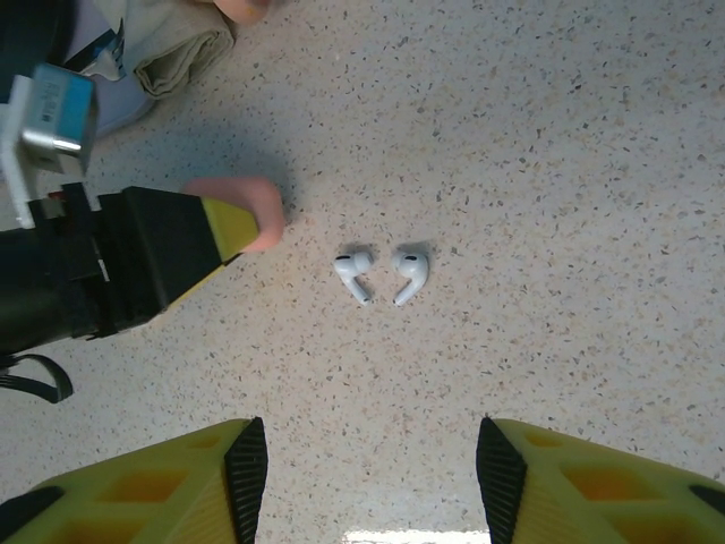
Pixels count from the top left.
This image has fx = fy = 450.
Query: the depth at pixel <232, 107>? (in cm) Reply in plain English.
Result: Estimated at 31.5 centimeters.
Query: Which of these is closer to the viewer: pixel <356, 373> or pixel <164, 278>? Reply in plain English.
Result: pixel <164, 278>
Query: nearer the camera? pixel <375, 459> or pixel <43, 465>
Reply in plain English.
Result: That would be pixel <375, 459>.
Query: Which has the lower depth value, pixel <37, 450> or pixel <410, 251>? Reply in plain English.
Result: Pixel <410, 251>.
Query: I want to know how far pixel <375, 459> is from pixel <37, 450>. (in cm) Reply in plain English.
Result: That's roughly 34.5 centimeters.
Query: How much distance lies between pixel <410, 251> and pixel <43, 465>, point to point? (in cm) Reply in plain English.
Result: Roughly 40.0 centimeters.
